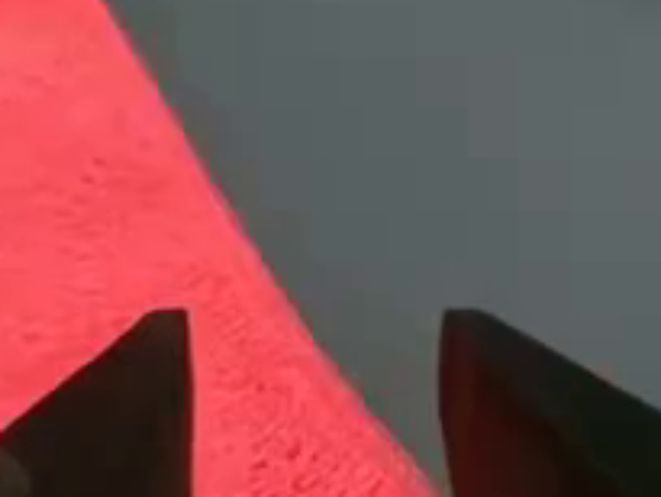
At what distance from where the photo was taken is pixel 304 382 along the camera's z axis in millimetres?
185

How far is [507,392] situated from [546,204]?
5.08 inches

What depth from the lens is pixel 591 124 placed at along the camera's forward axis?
0.223 m

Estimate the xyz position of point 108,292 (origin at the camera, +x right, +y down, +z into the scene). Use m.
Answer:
(-0.040, 0.008, 0.182)

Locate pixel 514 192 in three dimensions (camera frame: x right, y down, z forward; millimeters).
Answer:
(36, -11, 212)

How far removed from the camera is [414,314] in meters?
0.196

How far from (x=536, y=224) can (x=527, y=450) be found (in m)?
0.129

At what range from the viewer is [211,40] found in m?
0.208

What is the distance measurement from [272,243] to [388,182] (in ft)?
0.090

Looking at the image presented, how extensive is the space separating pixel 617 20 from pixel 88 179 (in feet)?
0.402

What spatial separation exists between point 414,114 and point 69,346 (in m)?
0.084

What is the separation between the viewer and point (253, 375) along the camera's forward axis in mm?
183

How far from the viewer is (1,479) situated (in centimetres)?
6.9

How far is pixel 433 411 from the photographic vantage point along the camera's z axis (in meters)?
0.190

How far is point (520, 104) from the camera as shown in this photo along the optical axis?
220mm

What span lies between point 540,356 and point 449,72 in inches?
5.18

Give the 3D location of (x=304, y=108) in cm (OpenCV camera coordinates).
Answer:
(-0.6, -2.8, 20.7)

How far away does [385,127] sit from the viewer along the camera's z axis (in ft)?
0.689
